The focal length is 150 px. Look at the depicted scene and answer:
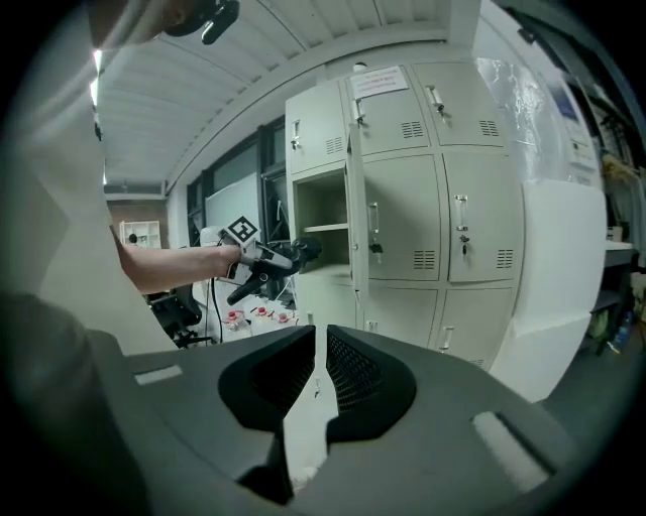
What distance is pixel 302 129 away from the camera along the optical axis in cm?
56.7

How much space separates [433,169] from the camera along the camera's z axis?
1.278 feet

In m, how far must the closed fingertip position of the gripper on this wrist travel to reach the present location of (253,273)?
0.29

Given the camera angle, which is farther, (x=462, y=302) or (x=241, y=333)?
(x=241, y=333)

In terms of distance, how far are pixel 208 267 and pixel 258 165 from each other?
174.6 cm

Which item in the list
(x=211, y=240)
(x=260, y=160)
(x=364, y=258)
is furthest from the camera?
(x=260, y=160)

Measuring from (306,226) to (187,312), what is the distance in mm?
1566

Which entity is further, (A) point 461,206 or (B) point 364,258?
(A) point 461,206

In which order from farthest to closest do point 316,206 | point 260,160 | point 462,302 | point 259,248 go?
point 260,160
point 316,206
point 462,302
point 259,248

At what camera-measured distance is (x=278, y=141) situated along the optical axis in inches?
64.41

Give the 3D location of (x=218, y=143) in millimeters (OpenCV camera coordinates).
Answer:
(-1576, -1644, 1717)

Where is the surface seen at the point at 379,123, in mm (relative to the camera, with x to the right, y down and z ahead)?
(198, -468, 433)

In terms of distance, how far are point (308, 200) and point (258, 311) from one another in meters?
1.07

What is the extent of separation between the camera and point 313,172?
57.7cm

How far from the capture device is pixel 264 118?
4.812 feet

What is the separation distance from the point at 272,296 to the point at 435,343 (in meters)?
1.64

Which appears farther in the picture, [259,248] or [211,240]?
[211,240]

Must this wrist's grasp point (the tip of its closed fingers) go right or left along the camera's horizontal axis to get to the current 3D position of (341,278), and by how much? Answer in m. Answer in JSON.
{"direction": "right", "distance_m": 0.076}

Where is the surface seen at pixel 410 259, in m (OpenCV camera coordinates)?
(0.285, 0.021, 0.466)

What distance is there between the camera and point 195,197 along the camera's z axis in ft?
8.59

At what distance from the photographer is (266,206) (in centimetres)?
163.6

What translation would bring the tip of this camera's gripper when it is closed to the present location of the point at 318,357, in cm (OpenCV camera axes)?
(-2.1, 48.5, 59.2)

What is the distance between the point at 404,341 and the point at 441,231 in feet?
1.40

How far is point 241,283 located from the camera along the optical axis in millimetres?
314

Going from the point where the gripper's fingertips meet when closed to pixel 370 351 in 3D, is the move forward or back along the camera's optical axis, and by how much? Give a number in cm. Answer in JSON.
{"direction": "back", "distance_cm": 3.5}

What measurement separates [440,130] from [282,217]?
66.69 inches

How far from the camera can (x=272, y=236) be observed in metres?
1.72
